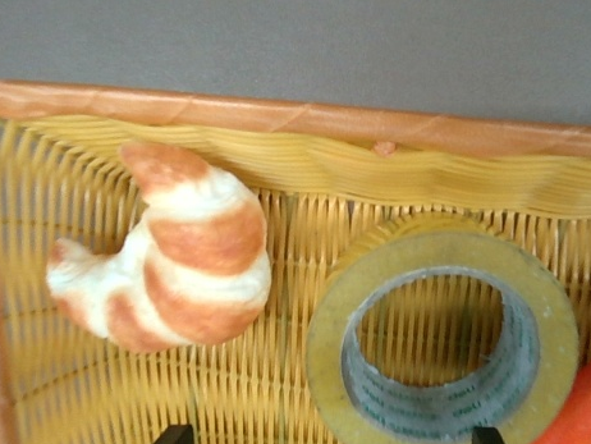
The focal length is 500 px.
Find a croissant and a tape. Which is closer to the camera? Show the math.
Croissant: at (187, 280), depth ~ 19.8 cm
Tape: at (412, 430), depth ~ 22.5 cm
Depths: 19.8 < 22.5
Answer: croissant
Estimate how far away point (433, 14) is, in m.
0.219
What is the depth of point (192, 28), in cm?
22.4
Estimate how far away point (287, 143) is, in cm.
18.5
